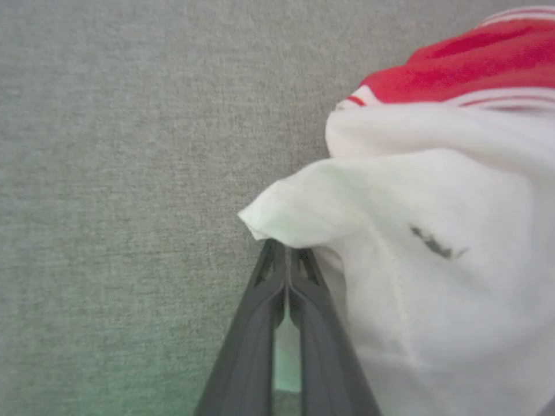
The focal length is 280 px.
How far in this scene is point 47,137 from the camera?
10.5 centimetres

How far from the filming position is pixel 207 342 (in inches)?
3.74

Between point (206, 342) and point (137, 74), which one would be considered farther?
point (137, 74)

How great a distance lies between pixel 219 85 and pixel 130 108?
35 millimetres

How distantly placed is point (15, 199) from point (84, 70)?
0.181 feet

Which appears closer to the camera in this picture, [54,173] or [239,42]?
[54,173]

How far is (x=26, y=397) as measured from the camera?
0.09 meters

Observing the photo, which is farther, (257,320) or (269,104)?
(269,104)

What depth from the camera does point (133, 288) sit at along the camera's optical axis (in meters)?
0.10

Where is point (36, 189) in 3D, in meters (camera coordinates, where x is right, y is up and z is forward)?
(-0.082, 0.006, 0.100)

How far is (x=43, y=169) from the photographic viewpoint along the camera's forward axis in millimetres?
102

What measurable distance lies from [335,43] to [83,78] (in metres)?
0.11

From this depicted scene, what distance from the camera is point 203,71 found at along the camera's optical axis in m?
0.12

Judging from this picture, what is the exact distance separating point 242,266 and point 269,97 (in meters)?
0.07

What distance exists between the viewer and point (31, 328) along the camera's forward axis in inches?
3.57

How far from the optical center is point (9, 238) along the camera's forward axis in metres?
0.10

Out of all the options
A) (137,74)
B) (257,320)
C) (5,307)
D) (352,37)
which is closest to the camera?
(257,320)

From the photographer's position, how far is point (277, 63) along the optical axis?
0.13 metres

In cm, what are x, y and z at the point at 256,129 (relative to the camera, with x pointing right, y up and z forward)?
(-0.9, 3.1, 11.5)

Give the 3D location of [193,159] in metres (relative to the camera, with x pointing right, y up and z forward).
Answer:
(-0.031, 0.018, 0.109)

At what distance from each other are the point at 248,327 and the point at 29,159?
9.9 cm

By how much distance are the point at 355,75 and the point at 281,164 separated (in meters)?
0.06

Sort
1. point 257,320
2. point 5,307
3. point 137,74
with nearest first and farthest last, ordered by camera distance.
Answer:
point 257,320 < point 5,307 < point 137,74
